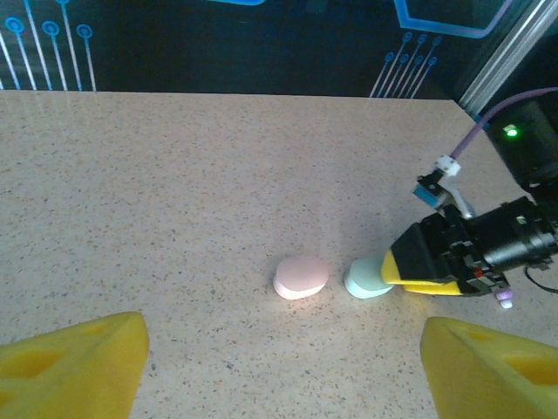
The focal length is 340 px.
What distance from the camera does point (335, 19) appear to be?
541 mm

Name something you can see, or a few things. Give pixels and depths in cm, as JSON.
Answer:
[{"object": "tiny earbud", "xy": [505, 302], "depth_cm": 41.4}, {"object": "pink case", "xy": [301, 276], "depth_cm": 34.9}]

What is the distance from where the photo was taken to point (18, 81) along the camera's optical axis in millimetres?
455

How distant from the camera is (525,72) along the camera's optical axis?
690 millimetres

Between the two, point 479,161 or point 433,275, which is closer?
point 433,275

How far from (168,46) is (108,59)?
0.280 ft

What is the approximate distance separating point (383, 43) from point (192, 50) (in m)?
0.338

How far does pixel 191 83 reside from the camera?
54.3 cm

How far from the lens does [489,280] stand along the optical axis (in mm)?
313

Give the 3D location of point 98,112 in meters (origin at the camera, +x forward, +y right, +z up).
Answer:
(0.468, -0.252, 0.135)

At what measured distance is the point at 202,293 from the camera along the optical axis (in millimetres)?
337

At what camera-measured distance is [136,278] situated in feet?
1.086

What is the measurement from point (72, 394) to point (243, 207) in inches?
14.28

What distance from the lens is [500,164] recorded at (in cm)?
64.5

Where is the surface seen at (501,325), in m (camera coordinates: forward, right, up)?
(0.402, 0.267, -0.139)

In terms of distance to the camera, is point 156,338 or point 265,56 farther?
point 265,56

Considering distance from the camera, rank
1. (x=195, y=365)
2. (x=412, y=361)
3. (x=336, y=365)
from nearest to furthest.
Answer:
(x=195, y=365) → (x=336, y=365) → (x=412, y=361)

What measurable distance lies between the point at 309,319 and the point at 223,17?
42.5 centimetres
